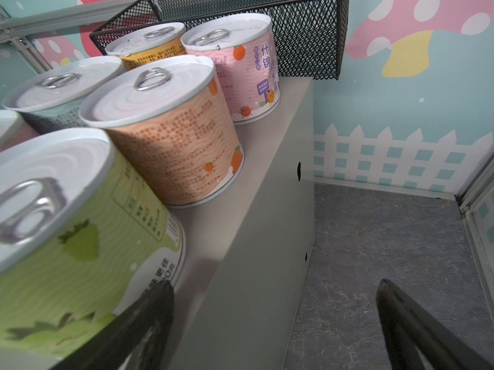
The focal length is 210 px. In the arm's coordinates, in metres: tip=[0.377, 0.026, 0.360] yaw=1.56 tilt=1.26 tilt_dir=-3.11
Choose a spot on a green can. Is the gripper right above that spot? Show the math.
Green can: at (64, 240)
Going straight down, the gripper lands at: (300, 369)
Gap right in the image ≈ -0.053 m
Gap up in the image ≈ -0.001 m
Image right, in the arm's axes = (cos(yaw), sin(yaw)) = (cos(1.56), sin(1.56)) = (0.011, 1.000)
Image up, in the arm's axes = (-sin(yaw), cos(yaw)) = (-1.000, 0.011)
Move = gap right · image right + gap up · image up = -0.053 · (0.011, 1.000) + (-0.001) · (-1.000, 0.011) = (0.000, -0.053) m
Target = tip + move = (0.377, 0.026) + (0.000, -0.053) = (0.377, -0.027) m
Length of the move = √(0.000² + (-0.053)²) = 0.053 m
Lined up (within 0.02 m)? 0.053 ≥ 0.02, so no
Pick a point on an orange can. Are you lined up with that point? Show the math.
Orange can: at (169, 137)
Going straight down, the gripper lands at: (300, 369)
Gap right in the image ≈ -0.046 m
Gap up in the image ≈ 0.056 m
Image right, in the arm's axes = (cos(yaw), sin(yaw)) = (cos(1.56), sin(1.56)) = (0.011, 1.000)
Image up, in the arm's axes = (-sin(yaw), cos(yaw)) = (-1.000, 0.011)
Move = gap right · image right + gap up · image up = -0.046 · (0.011, 1.000) + 0.056 · (-1.000, 0.011) = (-0.057, -0.045) m
Target = tip + move = (0.377, 0.026) + (-0.057, -0.045) = (0.320, -0.019) m
Length of the move = √((-0.057)² + (-0.045)²) = 0.073 m
Lined up (within 0.02 m)? 0.073 ≥ 0.02, so no
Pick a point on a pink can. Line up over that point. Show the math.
Pink can: at (240, 64)
Going straight down, the gripper lands at: (300, 369)
Gap right in the image ≈ -0.018 m
Gap up in the image ≈ 0.136 m
Image right, in the arm's axes = (cos(yaw), sin(yaw)) = (cos(1.56), sin(1.56)) = (0.011, 1.000)
Image up, in the arm's axes = (-sin(yaw), cos(yaw)) = (-1.000, 0.011)
Move = gap right · image right + gap up · image up = -0.018 · (0.011, 1.000) + 0.136 · (-1.000, 0.011) = (-0.136, -0.017) m
Target = tip + move = (0.377, 0.026) + (-0.136, -0.017) = (0.241, 0.009) m
Length of the move = √((-0.136)² + (-0.017)²) = 0.137 m
Lined up before the move (within 0.02 m)? 0.137 ≥ 0.02, so no
